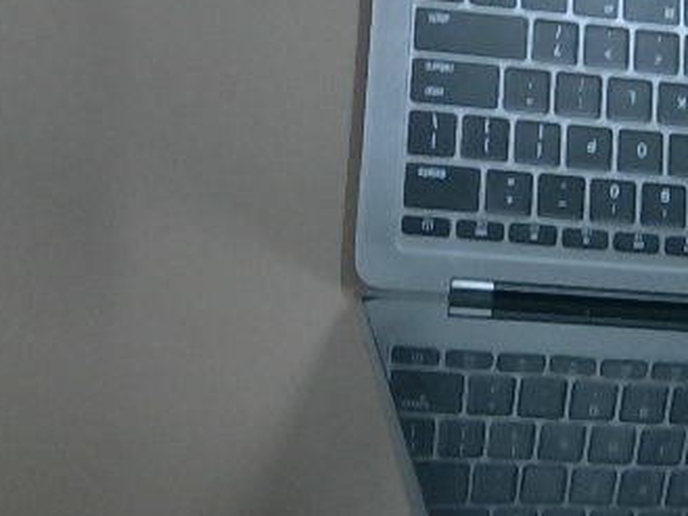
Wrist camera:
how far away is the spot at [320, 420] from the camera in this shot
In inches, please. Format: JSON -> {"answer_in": 13.2}
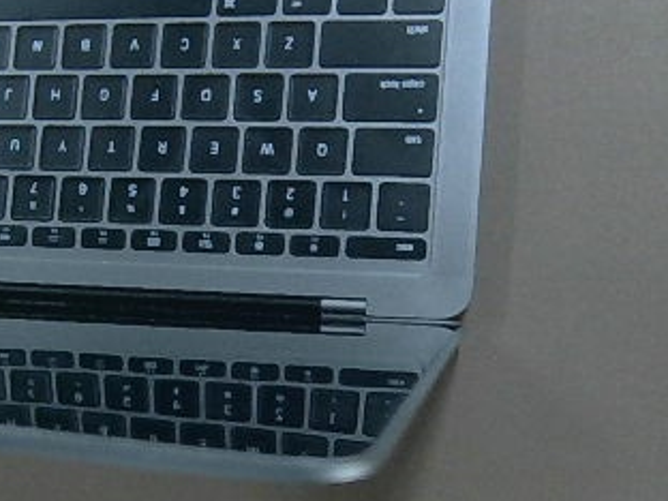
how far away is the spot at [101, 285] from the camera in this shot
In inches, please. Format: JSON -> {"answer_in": 13.5}
